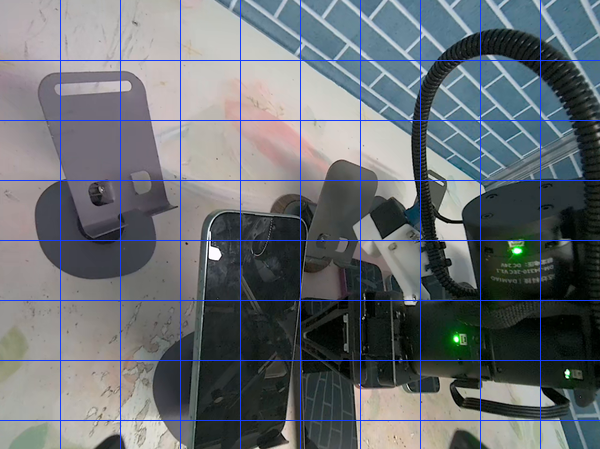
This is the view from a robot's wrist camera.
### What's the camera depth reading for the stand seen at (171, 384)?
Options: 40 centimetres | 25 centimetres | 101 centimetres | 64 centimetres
25 centimetres

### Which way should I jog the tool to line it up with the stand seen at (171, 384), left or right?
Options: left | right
left

